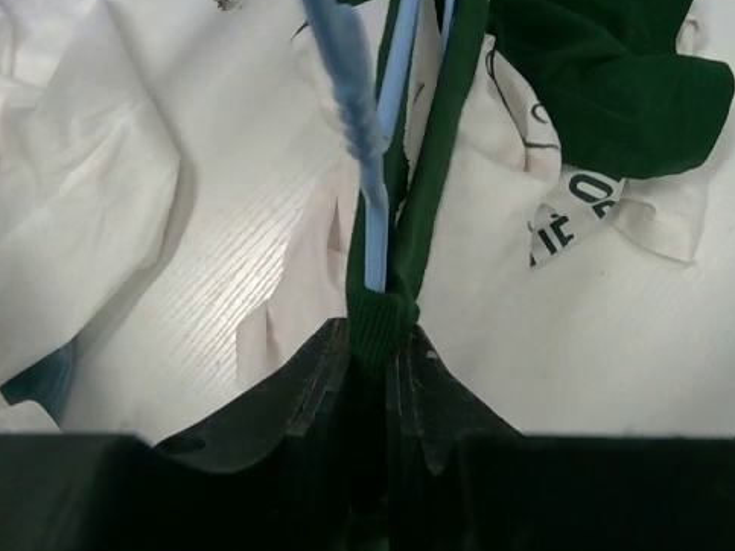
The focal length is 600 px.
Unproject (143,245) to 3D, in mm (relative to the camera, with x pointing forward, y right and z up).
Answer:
(386, -143, 19)

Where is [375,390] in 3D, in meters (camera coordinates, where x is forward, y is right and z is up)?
(0.116, 0.002, -0.022)

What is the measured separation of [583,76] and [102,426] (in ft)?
1.21

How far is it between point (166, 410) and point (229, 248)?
11.3 centimetres

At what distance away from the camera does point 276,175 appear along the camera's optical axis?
0.40 m

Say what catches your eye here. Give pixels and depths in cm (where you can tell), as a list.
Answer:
- light blue hanger wire (332,28)
- green collar (382,318): 11.7 cm

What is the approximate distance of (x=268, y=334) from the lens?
39.1cm

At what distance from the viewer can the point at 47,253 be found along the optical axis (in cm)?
37.9

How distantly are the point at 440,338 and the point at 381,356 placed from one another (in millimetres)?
263

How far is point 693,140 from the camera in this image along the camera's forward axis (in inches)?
12.13

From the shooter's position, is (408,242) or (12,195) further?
(12,195)

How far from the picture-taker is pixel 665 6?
0.33 metres

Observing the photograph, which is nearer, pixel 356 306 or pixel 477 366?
pixel 356 306

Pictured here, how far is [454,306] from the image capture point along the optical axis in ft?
1.23

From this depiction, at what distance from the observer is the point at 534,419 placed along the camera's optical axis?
0.36 meters

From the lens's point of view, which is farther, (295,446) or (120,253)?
(120,253)

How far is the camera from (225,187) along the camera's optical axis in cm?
40.5

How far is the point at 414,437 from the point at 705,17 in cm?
41.3
